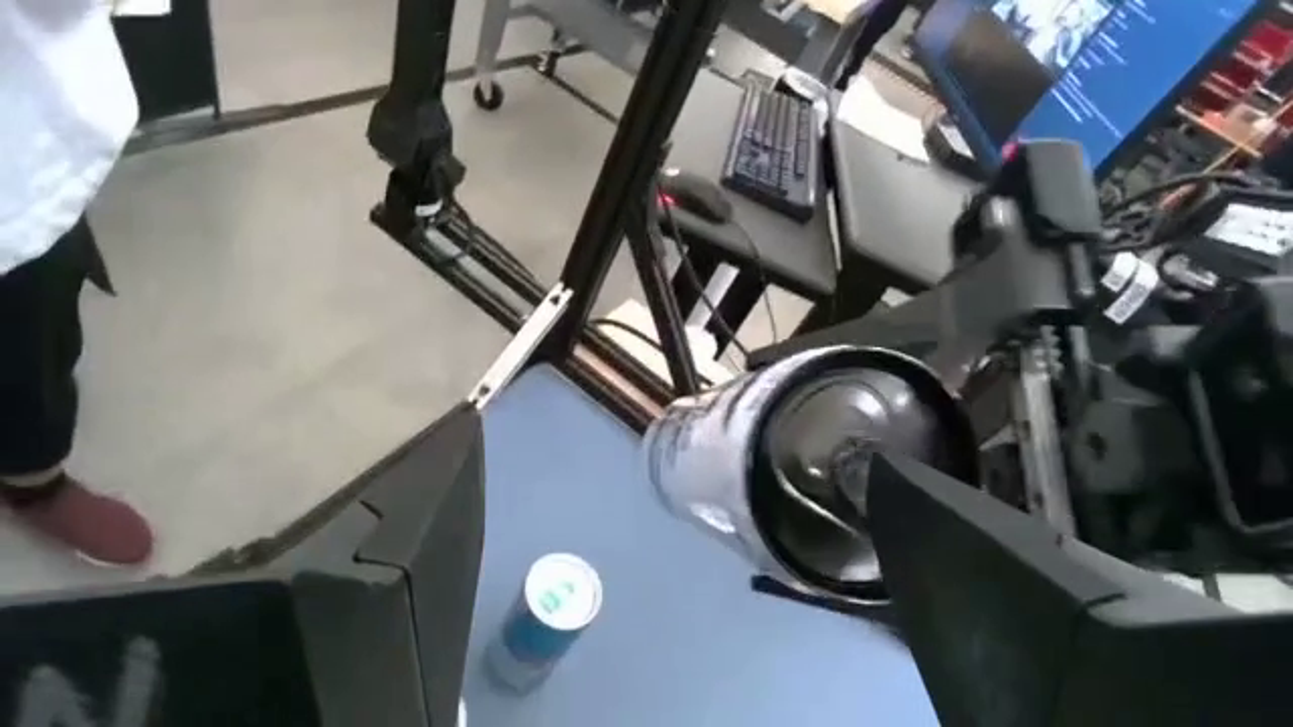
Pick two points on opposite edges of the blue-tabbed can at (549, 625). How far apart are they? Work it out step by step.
Physical size ≈ 4.4 cm
Edges: (514, 607), (575, 639)
Size in pixels = √((575 - 514)² + (639 - 607)²) = 69 px
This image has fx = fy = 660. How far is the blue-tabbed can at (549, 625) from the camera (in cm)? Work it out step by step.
Depth = focal length · physical size / size in pixels = 660 · 4.4 / 69 = 42.1 cm
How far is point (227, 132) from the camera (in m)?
2.036
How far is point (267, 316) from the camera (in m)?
1.651
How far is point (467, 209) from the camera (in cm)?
220.0
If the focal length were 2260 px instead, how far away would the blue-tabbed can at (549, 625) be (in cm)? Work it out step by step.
Depth = focal length · physical size / size in pixels = 2260 · 4.4 / 69 = 144.1 cm
